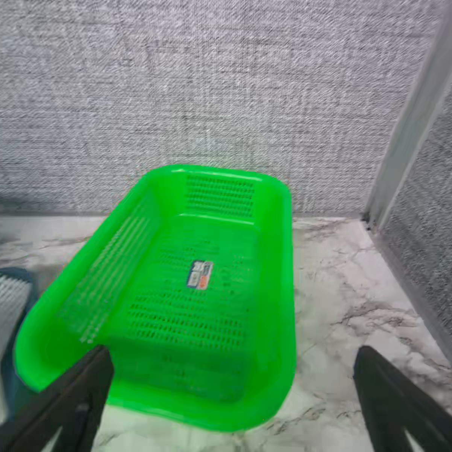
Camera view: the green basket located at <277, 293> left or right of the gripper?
right
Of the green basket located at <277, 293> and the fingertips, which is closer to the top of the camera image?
The green basket located at <277, 293>
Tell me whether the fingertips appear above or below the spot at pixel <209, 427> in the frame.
Above
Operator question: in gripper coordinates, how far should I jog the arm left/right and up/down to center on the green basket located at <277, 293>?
1.9in right / 4.6in down
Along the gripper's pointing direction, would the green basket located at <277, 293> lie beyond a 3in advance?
Yes
